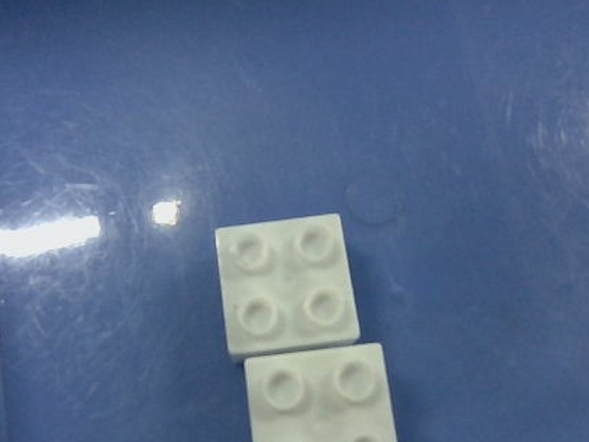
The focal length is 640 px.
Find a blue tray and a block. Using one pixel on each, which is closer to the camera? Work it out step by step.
Blue tray: at (488, 92), depth ≈ 19.3 cm
Block: at (323, 432), depth ≈ 14.3 cm
Comparison: 14.3 < 19.3
Answer: block
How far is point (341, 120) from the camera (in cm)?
19.0
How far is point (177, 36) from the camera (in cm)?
19.7
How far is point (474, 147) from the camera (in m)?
0.188
